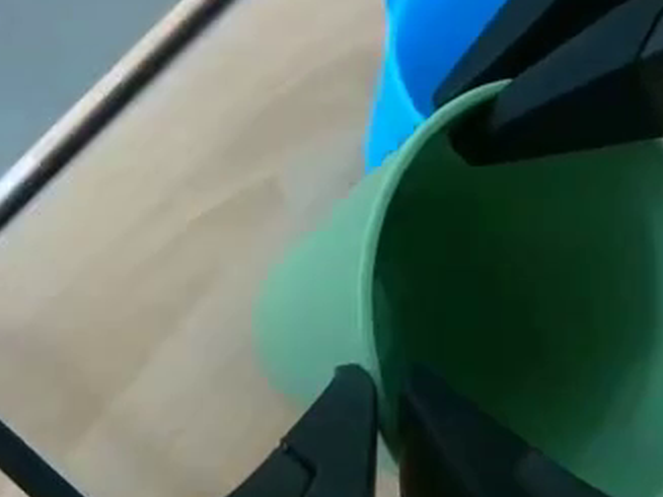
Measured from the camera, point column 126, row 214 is 28.5cm away.
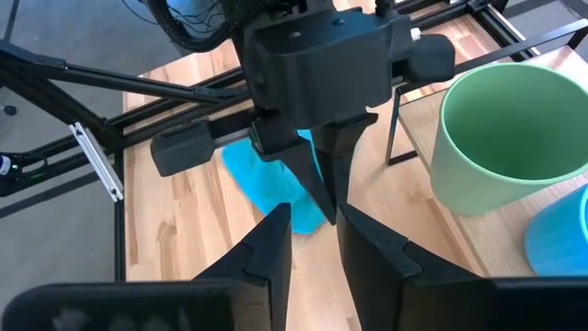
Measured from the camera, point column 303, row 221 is 44.4cm away.
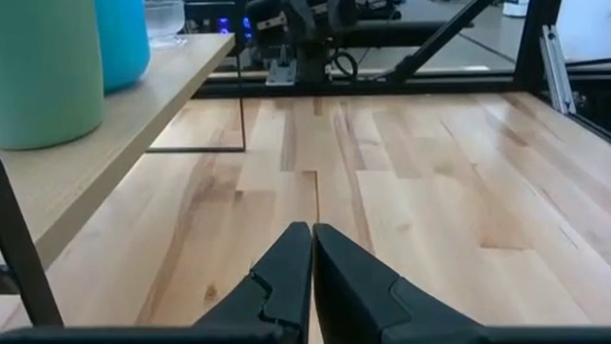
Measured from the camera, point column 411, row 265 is 33.6cm away.
